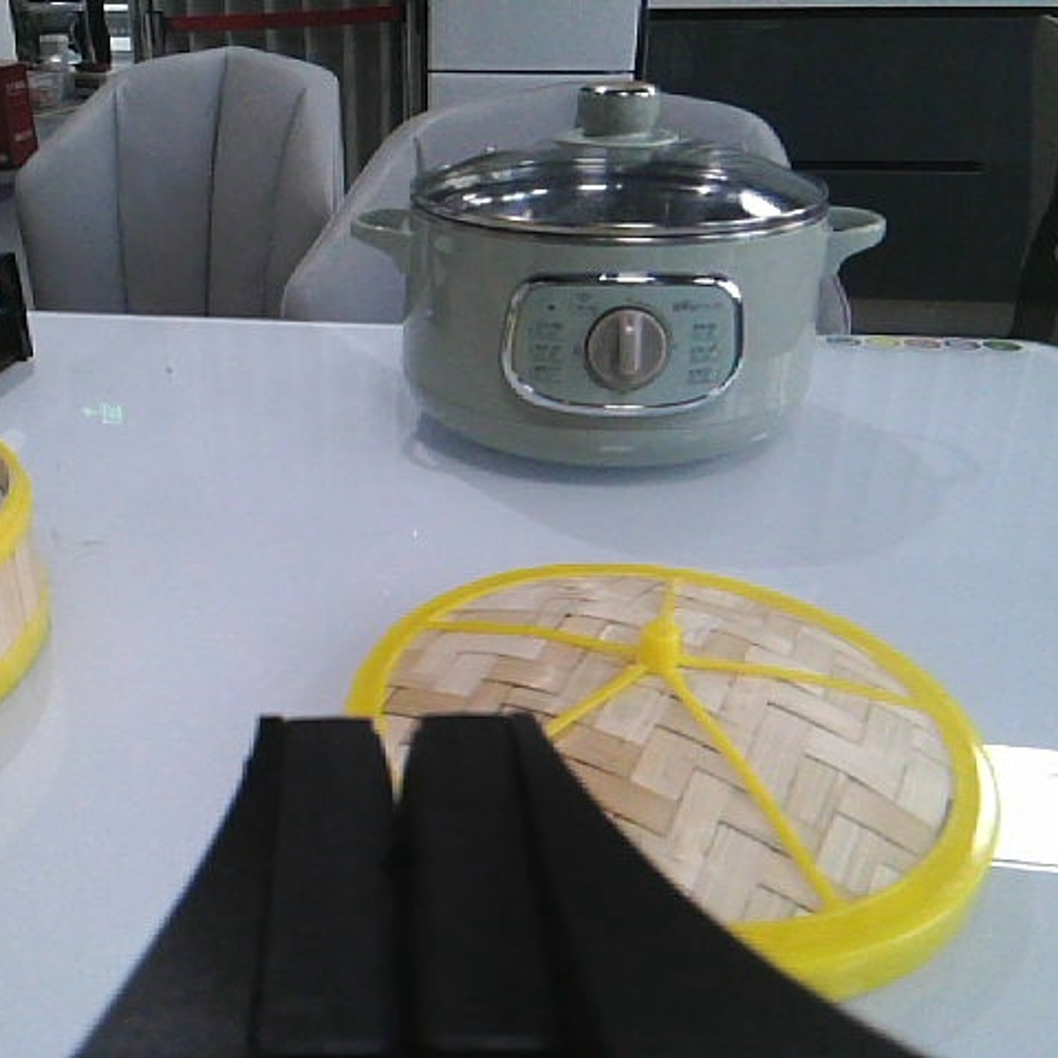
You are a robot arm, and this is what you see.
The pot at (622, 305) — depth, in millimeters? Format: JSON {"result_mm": 543}
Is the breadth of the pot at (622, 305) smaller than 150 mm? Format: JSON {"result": false}
